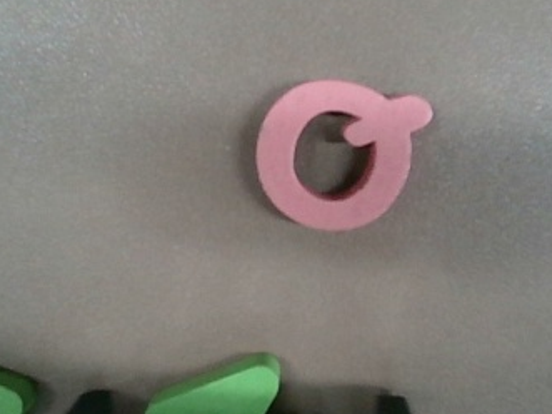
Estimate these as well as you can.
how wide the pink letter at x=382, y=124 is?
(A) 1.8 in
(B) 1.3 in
(B)
